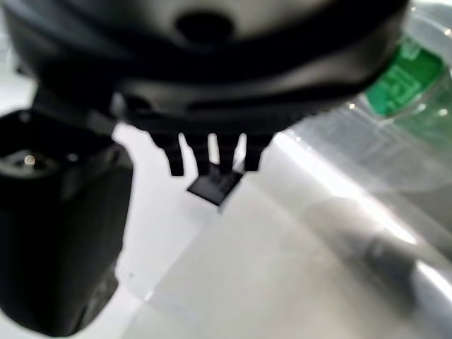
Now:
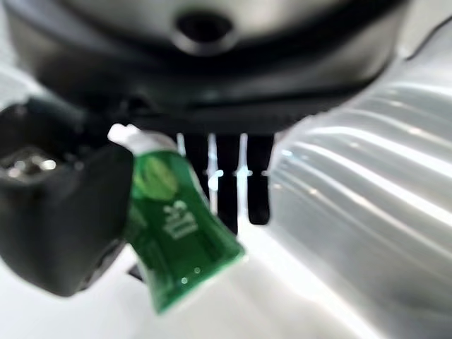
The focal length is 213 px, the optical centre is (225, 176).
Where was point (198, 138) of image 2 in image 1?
on the gripper
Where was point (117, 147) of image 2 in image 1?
on the gripper
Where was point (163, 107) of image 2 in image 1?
on the gripper
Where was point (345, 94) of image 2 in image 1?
on the gripper
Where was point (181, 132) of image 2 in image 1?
on the gripper
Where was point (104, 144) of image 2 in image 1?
on the gripper
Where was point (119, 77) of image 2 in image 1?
on the gripper
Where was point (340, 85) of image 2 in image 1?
on the gripper
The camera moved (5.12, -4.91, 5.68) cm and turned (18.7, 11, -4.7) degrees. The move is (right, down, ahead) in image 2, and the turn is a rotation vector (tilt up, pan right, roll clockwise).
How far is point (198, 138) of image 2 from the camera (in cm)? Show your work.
Same point in image 1: it moves with the camera, so can't triangulate
Estimated depth ≈ 9.2 cm
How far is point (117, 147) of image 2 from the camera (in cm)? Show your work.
Same point in image 1: it moves with the camera, so can't triangulate
Estimated depth ≈ 5.8 cm
